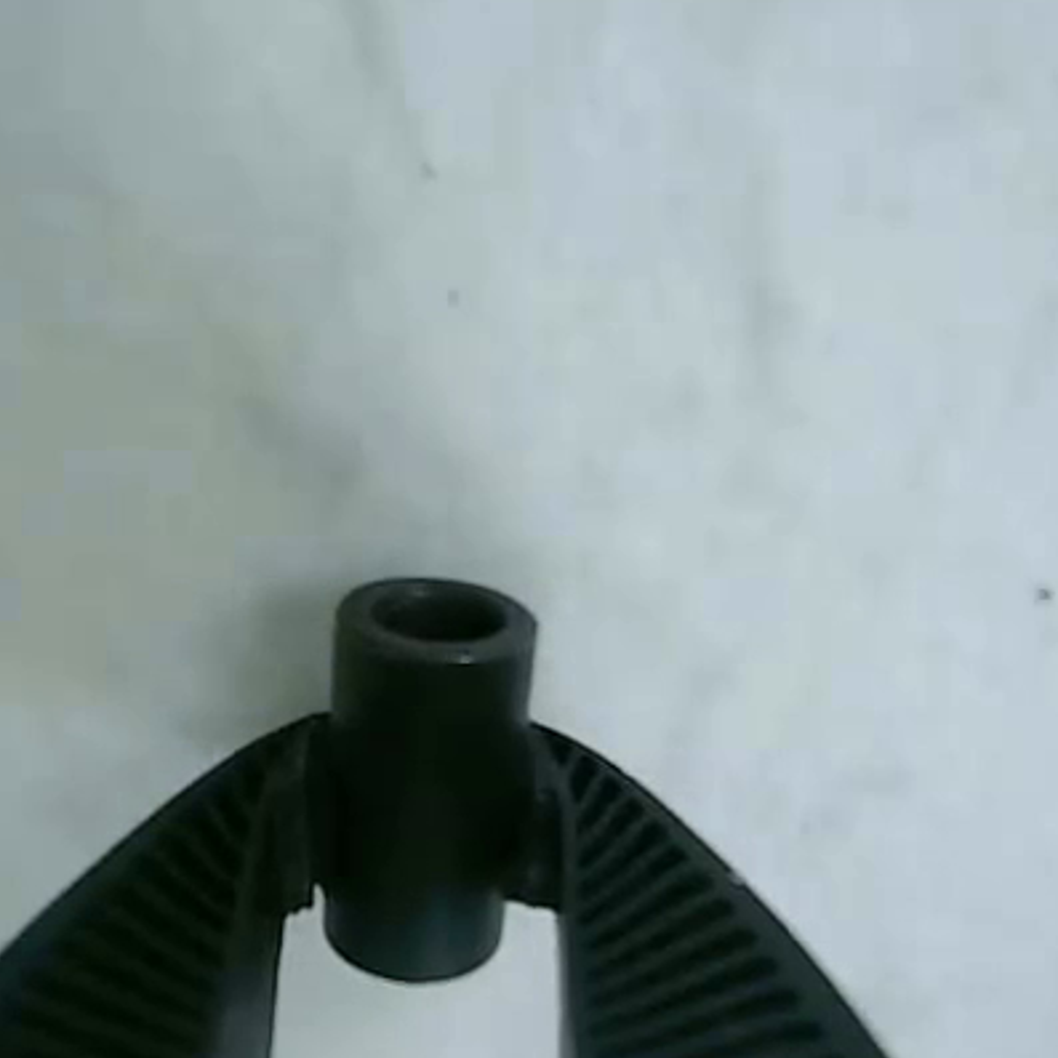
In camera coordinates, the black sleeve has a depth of 11.7cm.
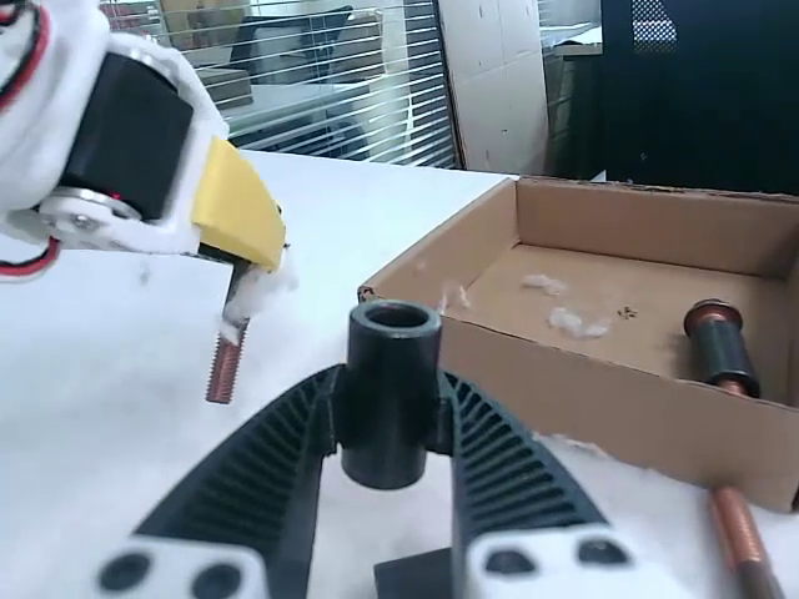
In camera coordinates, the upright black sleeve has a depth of 11.6cm.
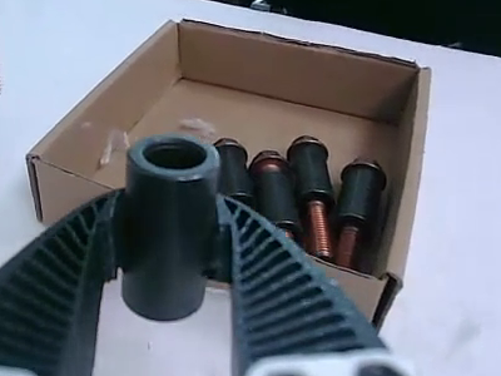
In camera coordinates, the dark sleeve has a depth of 11.8cm.
